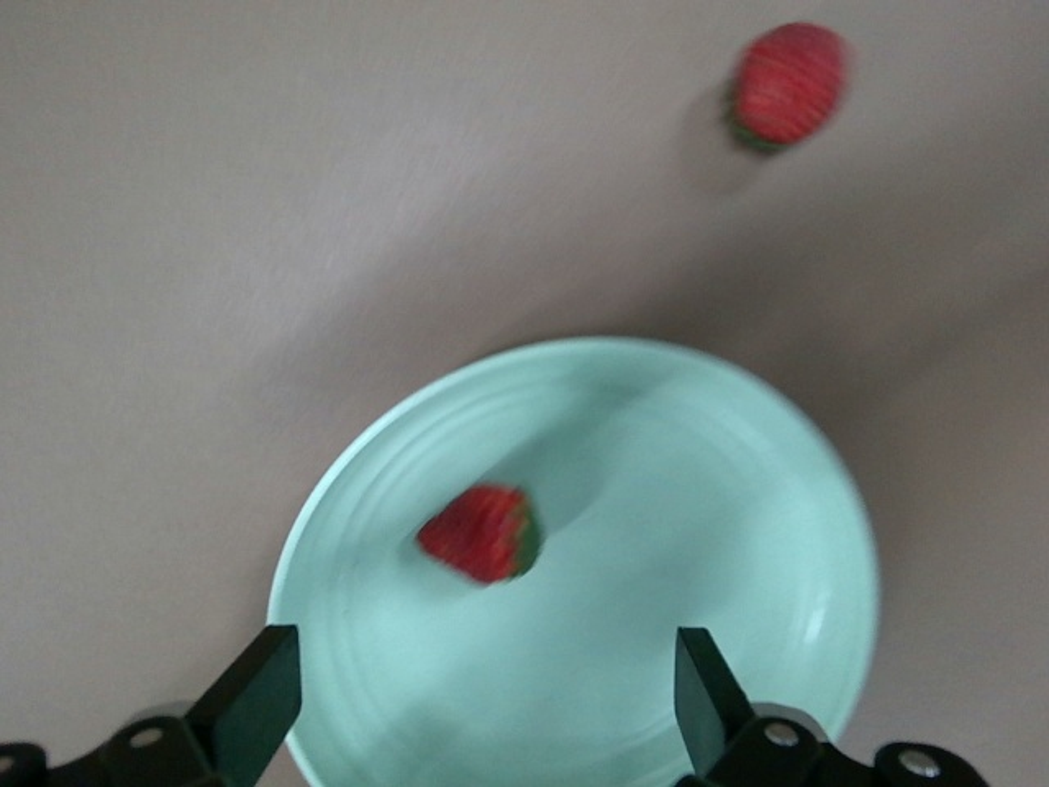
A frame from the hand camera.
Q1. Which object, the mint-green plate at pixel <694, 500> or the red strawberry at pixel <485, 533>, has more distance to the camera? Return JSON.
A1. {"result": "mint-green plate"}

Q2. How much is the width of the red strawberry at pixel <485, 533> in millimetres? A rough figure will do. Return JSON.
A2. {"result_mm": 30}

